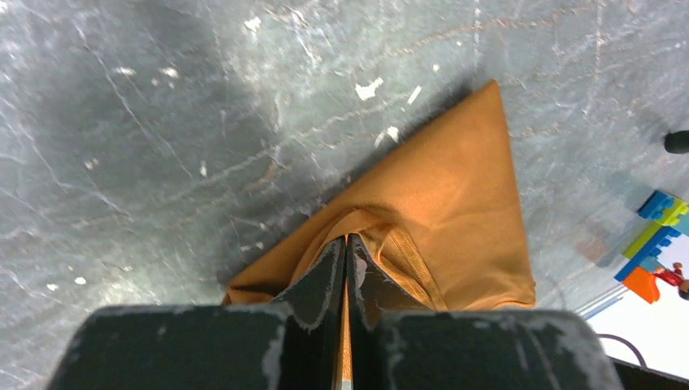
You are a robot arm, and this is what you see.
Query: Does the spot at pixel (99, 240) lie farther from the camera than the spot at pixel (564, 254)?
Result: Nope
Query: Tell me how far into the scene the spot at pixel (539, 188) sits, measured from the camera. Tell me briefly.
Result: About 240mm from the camera.
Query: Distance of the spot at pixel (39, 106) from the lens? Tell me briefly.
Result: About 85mm from the camera.
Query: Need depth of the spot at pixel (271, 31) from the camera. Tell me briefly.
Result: Close to 101mm.
